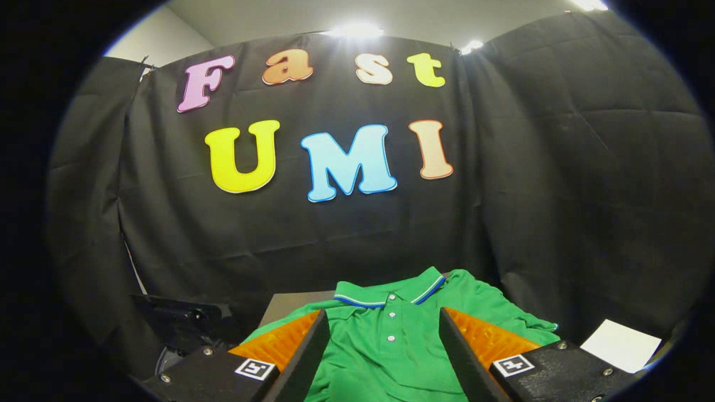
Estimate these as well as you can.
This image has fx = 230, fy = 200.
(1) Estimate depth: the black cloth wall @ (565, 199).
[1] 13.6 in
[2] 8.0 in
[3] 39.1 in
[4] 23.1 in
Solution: 4
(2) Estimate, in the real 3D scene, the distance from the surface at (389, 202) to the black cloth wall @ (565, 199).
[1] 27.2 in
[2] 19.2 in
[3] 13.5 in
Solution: 1
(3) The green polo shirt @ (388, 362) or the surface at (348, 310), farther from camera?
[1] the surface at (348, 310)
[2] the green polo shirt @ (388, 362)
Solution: 1
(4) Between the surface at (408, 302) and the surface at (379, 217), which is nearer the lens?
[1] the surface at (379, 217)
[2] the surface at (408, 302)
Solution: 2
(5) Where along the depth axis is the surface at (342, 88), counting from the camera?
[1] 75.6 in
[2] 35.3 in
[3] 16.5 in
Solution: 2
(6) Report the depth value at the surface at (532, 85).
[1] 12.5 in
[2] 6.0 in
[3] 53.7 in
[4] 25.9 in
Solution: 4
